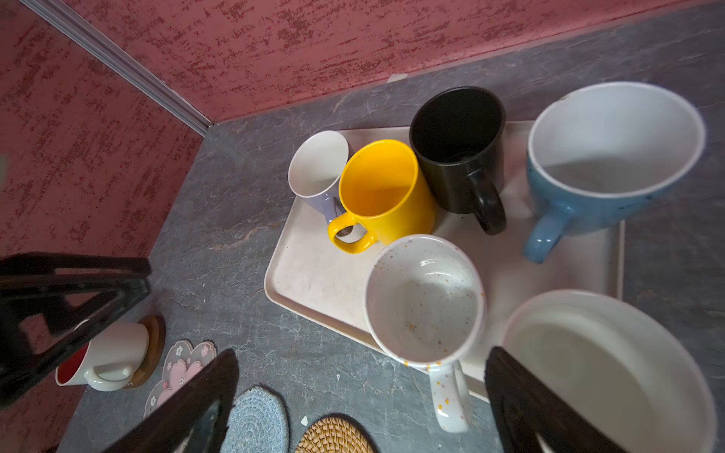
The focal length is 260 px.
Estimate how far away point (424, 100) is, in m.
0.384
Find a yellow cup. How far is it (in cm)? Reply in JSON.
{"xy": [401, 216], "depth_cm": 23.1}
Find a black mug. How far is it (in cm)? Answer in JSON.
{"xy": [457, 126], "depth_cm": 26.4}
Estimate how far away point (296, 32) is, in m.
0.426
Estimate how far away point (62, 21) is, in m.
0.484
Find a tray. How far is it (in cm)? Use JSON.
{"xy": [315, 277], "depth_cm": 34.9}
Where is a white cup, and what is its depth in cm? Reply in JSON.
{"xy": [424, 288], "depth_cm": 27.2}
